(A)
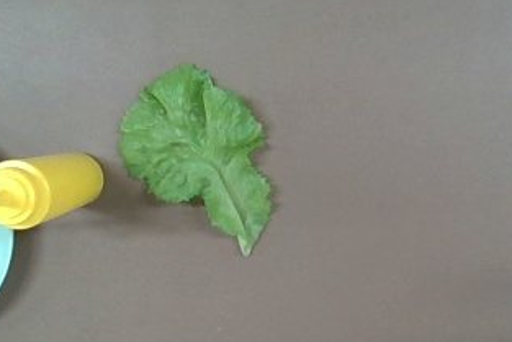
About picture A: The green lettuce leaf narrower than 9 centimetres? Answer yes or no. No.
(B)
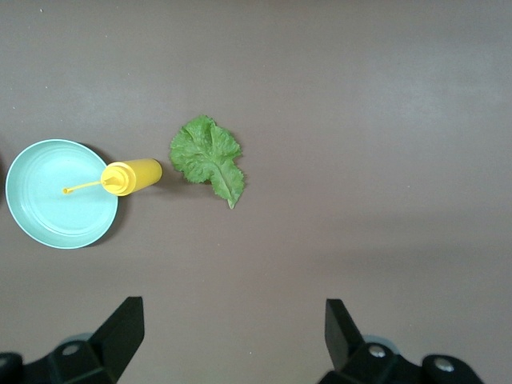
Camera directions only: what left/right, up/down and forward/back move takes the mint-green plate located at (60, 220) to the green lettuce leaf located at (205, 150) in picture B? Right 27.4 centimetres, up 12.7 centimetres and back 2.3 centimetres.
